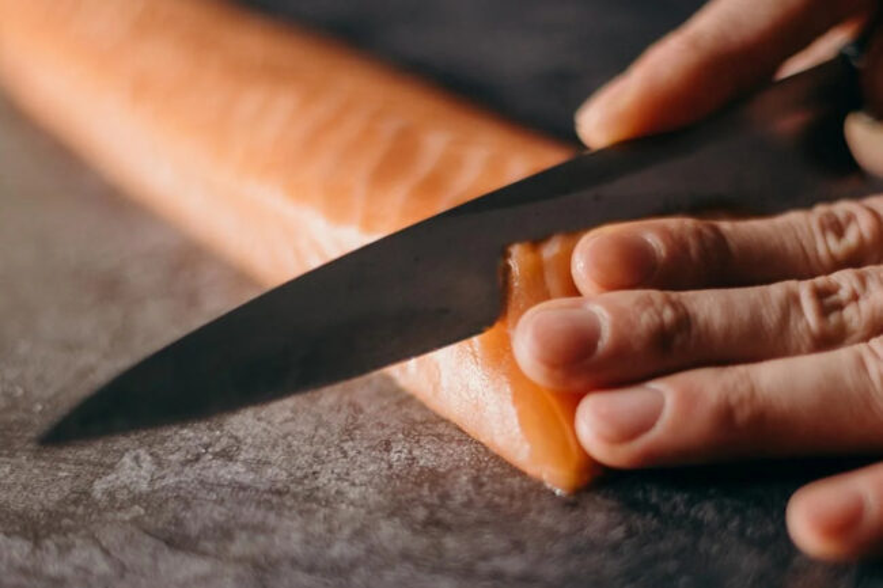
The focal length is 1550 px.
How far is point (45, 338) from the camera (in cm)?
36.1
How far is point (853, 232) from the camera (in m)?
0.343
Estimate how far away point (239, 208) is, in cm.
38.6
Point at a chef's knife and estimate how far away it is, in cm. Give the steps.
Pixel: (470, 260)
Edge pixels: (49, 436), (857, 103)
Size in the image = √((857 - 49)² + (436 - 103)²) = 874 px
True size ≈ 18.0 cm
Depth = focal length × true size / size in the image = 1550 × 18.0 / 874 = 31.9 cm
